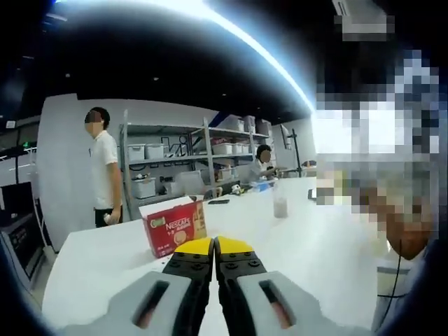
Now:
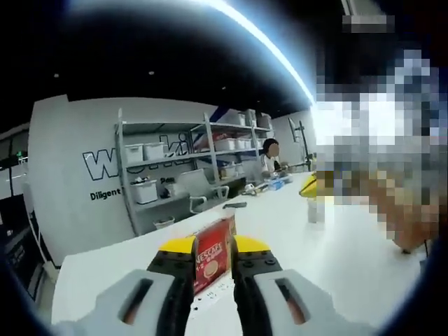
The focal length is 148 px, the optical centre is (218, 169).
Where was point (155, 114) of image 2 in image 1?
[158, 117]
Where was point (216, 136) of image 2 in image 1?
[215, 140]
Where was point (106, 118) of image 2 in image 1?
[112, 118]
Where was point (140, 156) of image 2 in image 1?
[141, 155]
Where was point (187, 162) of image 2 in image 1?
[186, 163]
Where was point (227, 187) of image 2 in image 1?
[220, 188]
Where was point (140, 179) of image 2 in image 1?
[140, 176]
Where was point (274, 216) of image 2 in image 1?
[247, 211]
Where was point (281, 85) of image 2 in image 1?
[281, 94]
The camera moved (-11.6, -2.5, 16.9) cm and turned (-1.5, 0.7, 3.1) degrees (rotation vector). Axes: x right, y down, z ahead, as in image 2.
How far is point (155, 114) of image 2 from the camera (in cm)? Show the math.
Match in image 1: (158, 117)
Lens distortion: too large to triangulate
Depth by eye ≈ 251.6 cm
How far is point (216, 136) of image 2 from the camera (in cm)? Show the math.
Match in image 1: (215, 140)
Lens distortion: small
With the camera's turn undone = (215, 140) rotated by (1.5, -0.7, -3.1) degrees = (211, 136)
Parallax in x = 211 - 216 = -5 px, too small to triangulate
Depth by eye ≈ 354.1 cm
